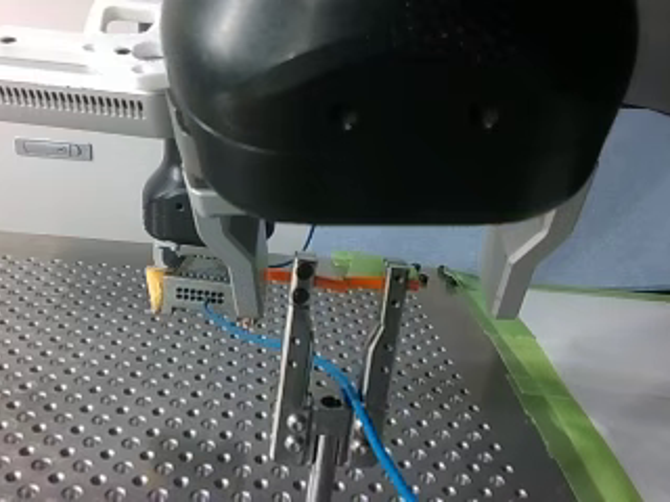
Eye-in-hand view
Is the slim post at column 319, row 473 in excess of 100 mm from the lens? Yes
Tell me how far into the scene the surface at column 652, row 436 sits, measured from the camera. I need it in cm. Approx. 42.2 cm
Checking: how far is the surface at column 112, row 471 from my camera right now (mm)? Approx. 319 mm
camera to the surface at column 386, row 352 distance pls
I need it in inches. Approx. 6.9 in
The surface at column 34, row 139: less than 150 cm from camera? Yes
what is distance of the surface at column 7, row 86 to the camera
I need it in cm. Approx. 24.2 cm
